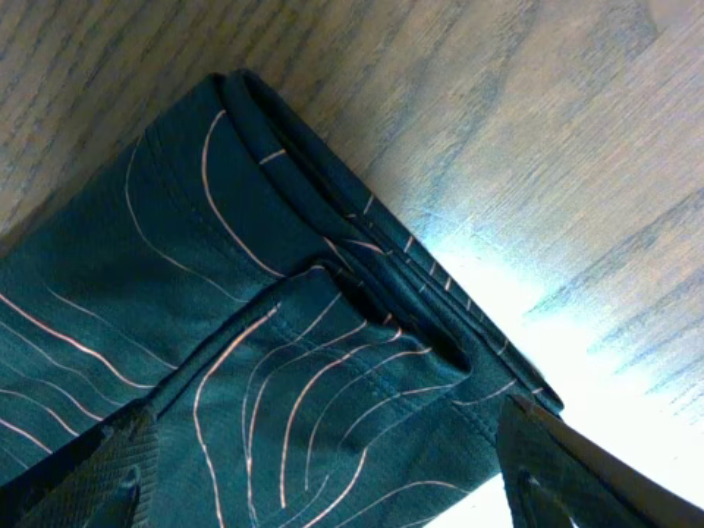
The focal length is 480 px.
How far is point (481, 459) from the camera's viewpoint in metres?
0.15

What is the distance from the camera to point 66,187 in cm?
11.5

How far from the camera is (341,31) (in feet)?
0.36

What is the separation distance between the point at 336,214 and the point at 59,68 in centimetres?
7.4

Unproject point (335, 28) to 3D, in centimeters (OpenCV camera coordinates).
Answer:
(-0.4, -5.5, 11.0)

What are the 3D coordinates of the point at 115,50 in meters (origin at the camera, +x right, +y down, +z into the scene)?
(-0.055, -0.049, 0.106)

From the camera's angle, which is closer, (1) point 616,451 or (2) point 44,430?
(2) point 44,430

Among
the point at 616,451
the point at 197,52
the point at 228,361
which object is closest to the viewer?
the point at 197,52

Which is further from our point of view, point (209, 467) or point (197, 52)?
point (209, 467)

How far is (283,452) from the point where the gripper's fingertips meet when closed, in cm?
5.9

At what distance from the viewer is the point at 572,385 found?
15.3cm

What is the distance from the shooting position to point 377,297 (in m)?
0.13

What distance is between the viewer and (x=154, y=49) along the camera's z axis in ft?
0.35

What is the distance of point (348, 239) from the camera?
123 mm

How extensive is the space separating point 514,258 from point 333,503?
3.83 inches

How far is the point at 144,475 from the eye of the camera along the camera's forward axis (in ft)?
0.29

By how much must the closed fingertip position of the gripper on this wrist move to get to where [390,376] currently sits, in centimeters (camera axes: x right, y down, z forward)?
(1.7, -0.2, 4.4)

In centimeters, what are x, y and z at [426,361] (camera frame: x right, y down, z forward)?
(2.1, 2.8, 13.7)

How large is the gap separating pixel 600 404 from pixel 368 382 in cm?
7.7

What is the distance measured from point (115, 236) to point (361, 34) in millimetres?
78

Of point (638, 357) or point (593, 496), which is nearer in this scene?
point (593, 496)

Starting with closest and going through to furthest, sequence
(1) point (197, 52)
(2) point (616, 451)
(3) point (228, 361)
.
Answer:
(1) point (197, 52)
(3) point (228, 361)
(2) point (616, 451)

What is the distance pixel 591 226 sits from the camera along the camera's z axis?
135 millimetres

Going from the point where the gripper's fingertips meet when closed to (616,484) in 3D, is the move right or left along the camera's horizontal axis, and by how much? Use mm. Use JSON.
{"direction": "right", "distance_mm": 40}

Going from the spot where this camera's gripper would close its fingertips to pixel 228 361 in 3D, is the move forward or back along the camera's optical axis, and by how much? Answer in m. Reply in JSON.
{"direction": "forward", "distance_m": 0.039}

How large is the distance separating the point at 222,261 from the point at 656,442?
0.507ft
